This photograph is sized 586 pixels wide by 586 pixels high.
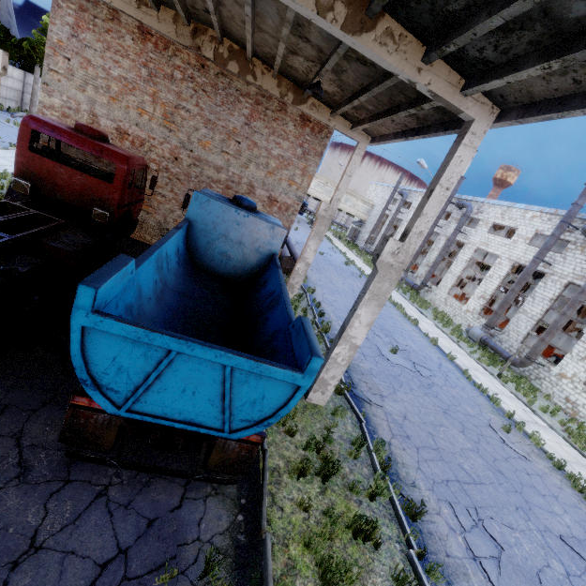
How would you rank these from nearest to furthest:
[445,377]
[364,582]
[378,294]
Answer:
[364,582] → [378,294] → [445,377]

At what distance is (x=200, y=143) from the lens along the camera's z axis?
12.3 m

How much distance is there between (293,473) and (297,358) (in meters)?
3.14

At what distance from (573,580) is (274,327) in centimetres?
875

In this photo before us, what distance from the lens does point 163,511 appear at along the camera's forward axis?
178 inches

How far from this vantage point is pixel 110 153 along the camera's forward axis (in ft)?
28.8

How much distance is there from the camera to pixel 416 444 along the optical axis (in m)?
8.66

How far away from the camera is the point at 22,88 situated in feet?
95.2

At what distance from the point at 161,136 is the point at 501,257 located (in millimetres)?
26931

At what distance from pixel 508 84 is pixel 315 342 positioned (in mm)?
5697

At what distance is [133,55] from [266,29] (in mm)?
5855

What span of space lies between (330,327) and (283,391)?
30.7 ft

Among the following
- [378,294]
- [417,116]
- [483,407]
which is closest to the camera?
[378,294]

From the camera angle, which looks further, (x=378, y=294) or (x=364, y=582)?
(x=378, y=294)

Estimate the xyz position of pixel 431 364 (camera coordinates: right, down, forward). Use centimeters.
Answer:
(706, 363, 1525)

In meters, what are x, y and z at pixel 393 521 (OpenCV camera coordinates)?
(2.02, 4.61, 6.04)

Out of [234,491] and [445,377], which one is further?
[445,377]

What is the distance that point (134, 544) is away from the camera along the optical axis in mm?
4022

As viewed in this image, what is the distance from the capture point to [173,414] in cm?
388

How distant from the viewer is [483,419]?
12032mm

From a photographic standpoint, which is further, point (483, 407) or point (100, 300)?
point (483, 407)

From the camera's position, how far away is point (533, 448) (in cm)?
1163

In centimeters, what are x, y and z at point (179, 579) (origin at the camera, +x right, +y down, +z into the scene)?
(-148, 373, 391)
